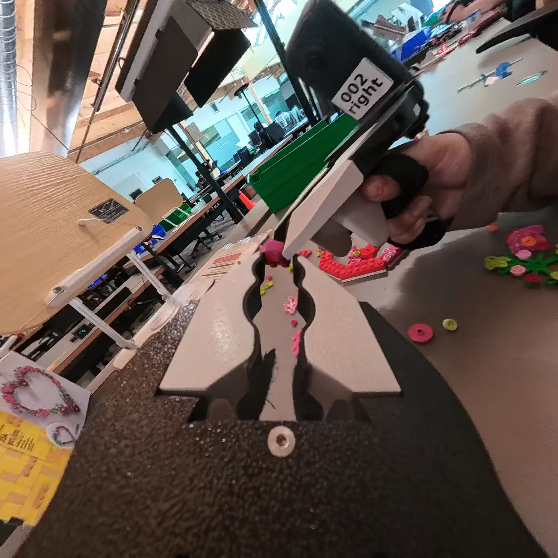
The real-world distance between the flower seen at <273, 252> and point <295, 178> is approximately 510 millimetres.
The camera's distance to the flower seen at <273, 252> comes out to 137 millimetres.
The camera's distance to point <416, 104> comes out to 160 millimetres.
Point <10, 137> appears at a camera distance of 3009 millimetres.
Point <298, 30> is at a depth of 162 millimetres.
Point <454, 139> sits 155 millimetres from the camera.
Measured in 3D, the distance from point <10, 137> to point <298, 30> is 4780 millimetres.
